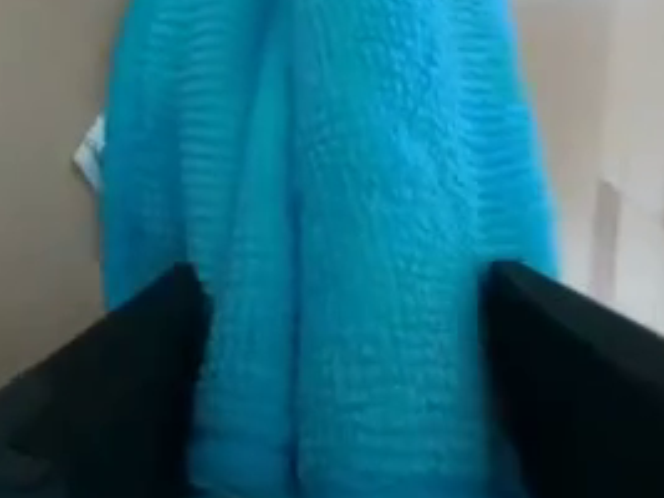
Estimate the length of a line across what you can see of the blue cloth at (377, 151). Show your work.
Actual size ≈ 5.7 cm
Edges: (104, 158), (537, 147)
Size in pixels = √((537 - 104)² + (158 - 147)²) = 433 px
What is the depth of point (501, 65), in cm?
11.1
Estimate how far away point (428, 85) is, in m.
0.098
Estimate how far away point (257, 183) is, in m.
0.098
